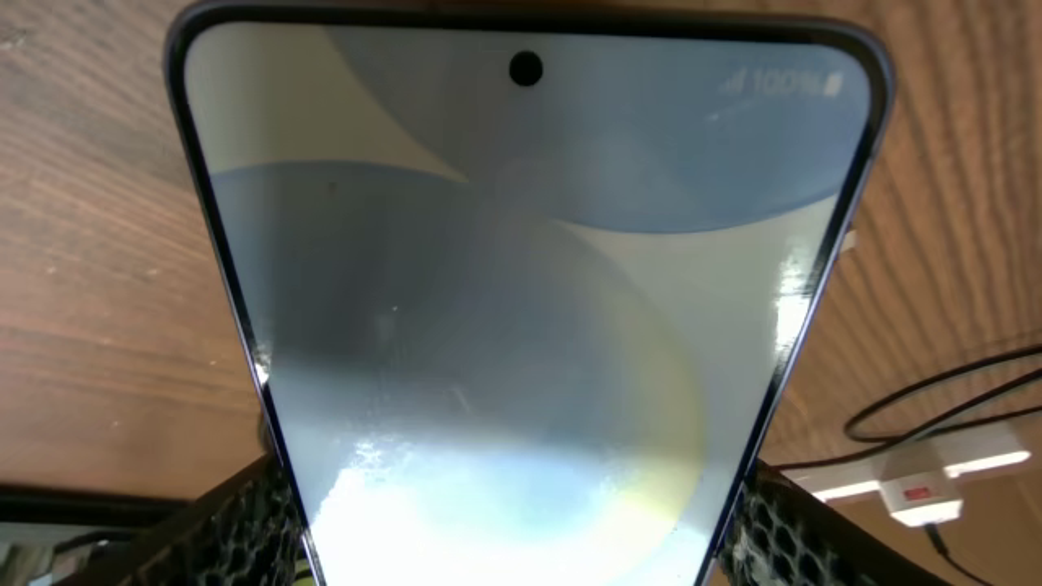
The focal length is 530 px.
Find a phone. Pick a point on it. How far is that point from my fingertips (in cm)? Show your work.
Where the fingertips would meet: at (516, 481), depth ≈ 9.5 cm
Phone: at (521, 293), depth ≈ 6.8 cm
Forward = object depth − fingertip depth = 6.8 − 9.5 = -2.7 cm
Right of the fingertips ≈ 0.1 cm
Down from the fingertips ≈ -3.4 cm
Total distance = √(forward² + right² + down²) = √((-2.7)² + 0.1² + (-3.4)²) = 4.3 cm
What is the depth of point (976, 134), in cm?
13.3
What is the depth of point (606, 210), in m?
0.062
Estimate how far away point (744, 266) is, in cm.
6.4
